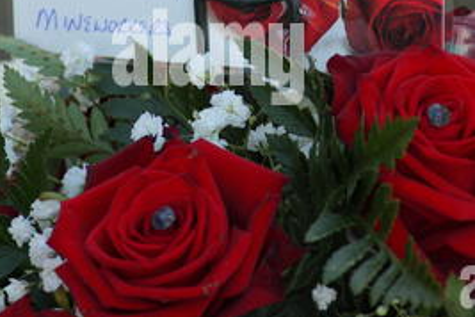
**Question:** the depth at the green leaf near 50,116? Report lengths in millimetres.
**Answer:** approximately 468 millimetres

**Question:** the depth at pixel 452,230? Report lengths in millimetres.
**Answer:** approximately 409 millimetres

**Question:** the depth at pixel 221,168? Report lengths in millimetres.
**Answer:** approximately 412 millimetres

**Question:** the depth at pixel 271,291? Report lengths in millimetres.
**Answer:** approximately 396 millimetres

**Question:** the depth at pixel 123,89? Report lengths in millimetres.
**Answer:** approximately 495 millimetres

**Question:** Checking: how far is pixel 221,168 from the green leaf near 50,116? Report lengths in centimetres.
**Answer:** approximately 7.2 centimetres

